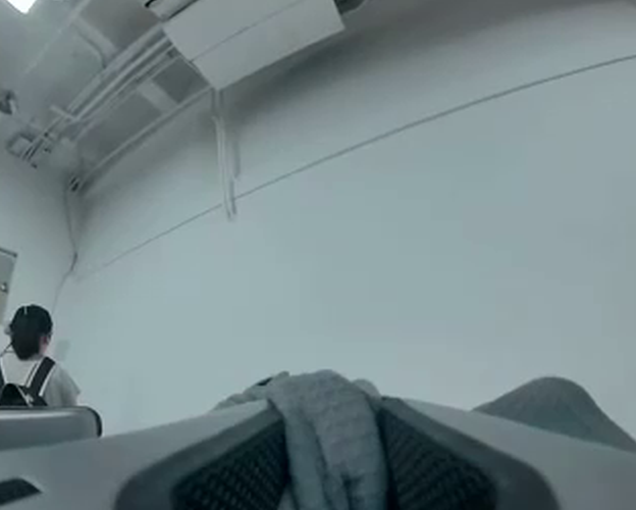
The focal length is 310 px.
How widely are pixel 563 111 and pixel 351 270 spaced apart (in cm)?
119.8

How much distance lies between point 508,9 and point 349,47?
1024 millimetres

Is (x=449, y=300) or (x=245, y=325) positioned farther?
(x=245, y=325)

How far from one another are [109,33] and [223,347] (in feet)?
7.382

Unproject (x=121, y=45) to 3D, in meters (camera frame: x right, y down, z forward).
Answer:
(-1.430, -1.486, 1.741)

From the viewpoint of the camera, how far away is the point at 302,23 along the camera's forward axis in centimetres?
149.5

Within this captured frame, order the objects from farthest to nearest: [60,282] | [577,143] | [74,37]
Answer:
[60,282], [74,37], [577,143]

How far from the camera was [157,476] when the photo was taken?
6.1cm

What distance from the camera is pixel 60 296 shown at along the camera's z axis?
88.12 inches

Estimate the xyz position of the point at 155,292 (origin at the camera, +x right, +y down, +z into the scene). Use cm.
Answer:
(-98.6, 23.3, 175.7)

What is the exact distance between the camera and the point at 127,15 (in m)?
1.621

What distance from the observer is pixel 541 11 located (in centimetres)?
124.1

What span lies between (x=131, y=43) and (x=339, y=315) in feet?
7.089

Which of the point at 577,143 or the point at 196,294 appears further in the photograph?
the point at 196,294

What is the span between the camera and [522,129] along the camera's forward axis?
112.1 centimetres

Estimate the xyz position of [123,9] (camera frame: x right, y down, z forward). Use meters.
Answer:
(-1.364, -1.680, 1.576)

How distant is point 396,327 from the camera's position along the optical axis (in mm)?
1117

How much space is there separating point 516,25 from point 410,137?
3.292ft

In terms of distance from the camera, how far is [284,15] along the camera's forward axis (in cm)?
144.1

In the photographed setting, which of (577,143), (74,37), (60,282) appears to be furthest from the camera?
(60,282)

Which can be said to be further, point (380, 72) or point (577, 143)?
point (380, 72)

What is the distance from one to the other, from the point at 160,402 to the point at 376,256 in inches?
54.17

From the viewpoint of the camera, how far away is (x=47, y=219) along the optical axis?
90.00 inches
